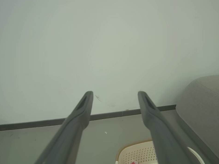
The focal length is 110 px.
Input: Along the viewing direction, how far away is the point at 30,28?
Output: ~45.3 cm.
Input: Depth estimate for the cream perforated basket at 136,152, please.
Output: ~45.4 cm.
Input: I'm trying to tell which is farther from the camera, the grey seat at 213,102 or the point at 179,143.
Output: The grey seat at 213,102.
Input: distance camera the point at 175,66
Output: ~62.0 cm.
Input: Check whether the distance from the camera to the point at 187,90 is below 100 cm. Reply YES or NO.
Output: YES.
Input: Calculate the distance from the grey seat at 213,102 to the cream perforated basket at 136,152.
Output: ~37.2 cm.
